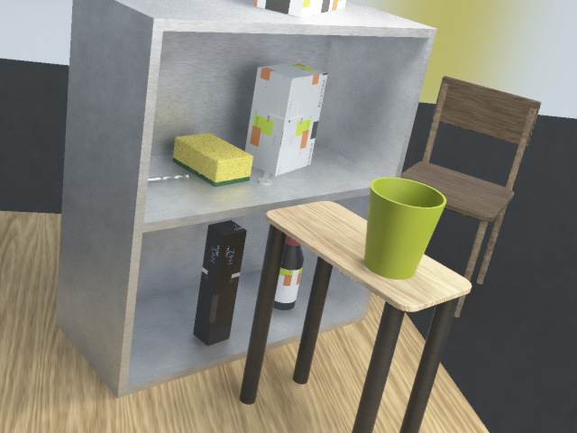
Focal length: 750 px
Q: So is the bottle located at (288, 275) further from the camera than 34 in, would you say?
A: Yep.
Q: the cup located at (399, 225) further from lens than the sponge located at (212, 159)
A: Nope.
Q: Length of the straight line joining the bottle located at (288, 275) and the box located at (219, 281)?
A: Around 7.4 in.
